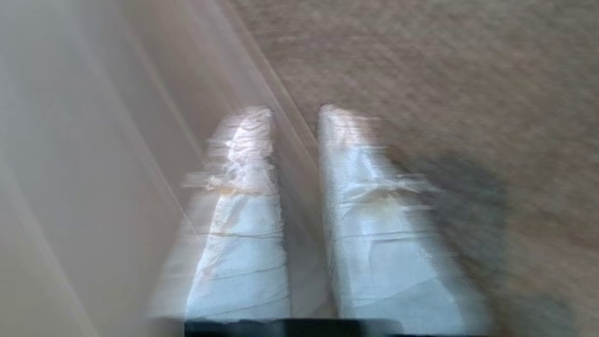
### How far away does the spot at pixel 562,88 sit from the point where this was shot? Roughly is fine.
around 0.13 m

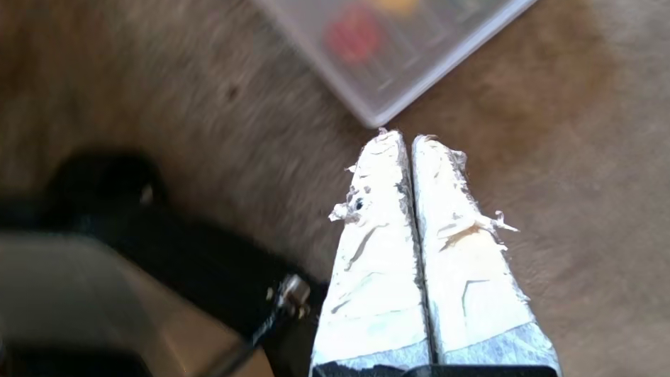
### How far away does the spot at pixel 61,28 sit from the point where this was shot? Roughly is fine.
around 0.54 m

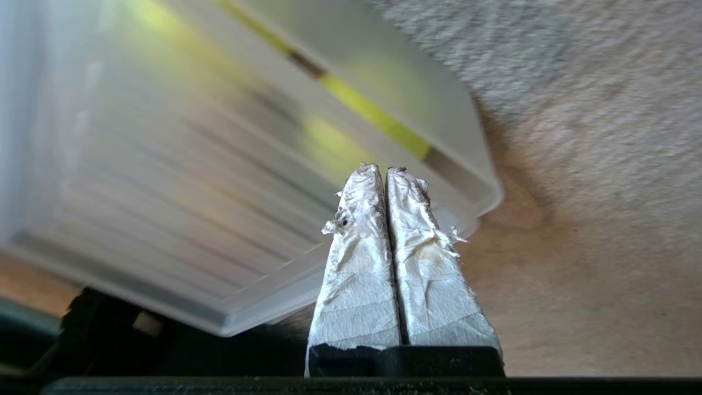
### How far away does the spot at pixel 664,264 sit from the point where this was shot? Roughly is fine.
around 0.27 m

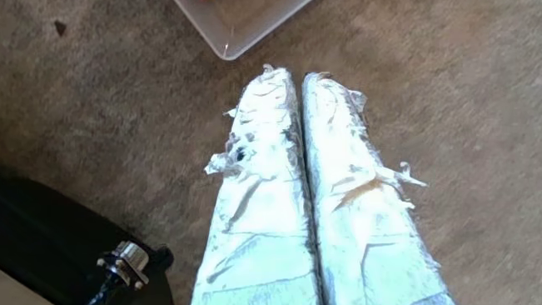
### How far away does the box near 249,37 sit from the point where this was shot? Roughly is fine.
around 0.47 m

